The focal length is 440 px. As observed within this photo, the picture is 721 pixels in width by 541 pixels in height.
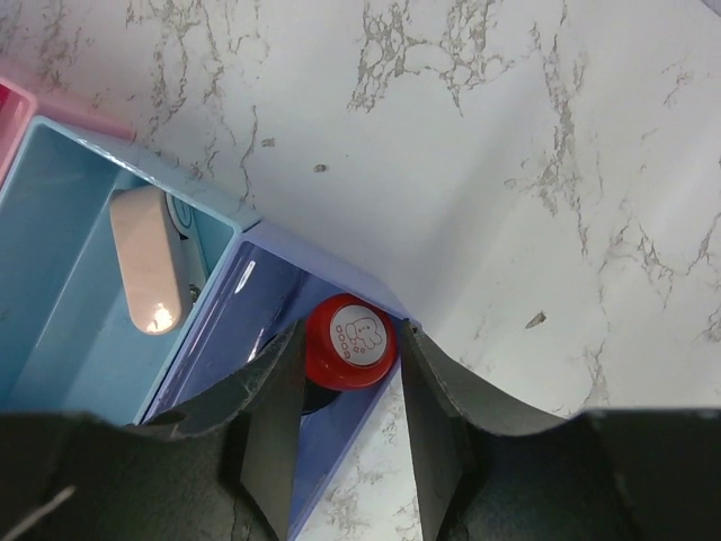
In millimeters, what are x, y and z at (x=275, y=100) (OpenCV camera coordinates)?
(-40, -82, 212)

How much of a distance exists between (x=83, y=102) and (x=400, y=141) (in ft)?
0.50

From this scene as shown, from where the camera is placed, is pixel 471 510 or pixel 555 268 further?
pixel 555 268

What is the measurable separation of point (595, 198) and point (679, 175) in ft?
0.16

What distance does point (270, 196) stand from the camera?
220 mm

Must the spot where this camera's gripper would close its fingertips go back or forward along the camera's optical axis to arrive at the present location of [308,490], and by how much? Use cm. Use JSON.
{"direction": "forward", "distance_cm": 4.1}

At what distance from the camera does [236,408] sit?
7.9 centimetres

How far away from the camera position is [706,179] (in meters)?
0.23

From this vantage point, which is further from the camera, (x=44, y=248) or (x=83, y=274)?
(x=83, y=274)

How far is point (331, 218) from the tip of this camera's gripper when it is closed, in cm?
9.0

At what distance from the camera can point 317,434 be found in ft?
0.71

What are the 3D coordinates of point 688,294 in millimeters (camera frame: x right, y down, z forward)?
(186, 13, 245)

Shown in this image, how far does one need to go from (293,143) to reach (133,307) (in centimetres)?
10.5

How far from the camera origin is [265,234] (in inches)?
6.51

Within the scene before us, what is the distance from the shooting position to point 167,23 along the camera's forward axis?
7.98 inches

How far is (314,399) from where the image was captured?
0.19m

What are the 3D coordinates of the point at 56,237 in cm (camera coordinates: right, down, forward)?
(-12.5, -1.4, 18.0)

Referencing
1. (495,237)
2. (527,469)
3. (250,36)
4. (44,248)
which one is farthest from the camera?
(495,237)

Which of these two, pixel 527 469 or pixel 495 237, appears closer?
pixel 527 469

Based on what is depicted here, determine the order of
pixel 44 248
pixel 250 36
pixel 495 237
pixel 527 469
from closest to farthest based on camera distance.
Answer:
pixel 527 469
pixel 44 248
pixel 250 36
pixel 495 237

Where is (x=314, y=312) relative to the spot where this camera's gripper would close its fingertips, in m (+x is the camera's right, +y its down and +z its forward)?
(-0.014, -0.006, 0.013)

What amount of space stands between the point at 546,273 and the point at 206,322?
0.17m

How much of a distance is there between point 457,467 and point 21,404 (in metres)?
0.25

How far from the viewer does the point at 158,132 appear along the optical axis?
0.21 metres

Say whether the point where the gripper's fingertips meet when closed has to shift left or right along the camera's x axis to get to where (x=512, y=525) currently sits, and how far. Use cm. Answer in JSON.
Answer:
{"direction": "right", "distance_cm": 2.0}

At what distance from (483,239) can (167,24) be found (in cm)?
18.6

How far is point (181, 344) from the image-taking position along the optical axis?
6.16 inches
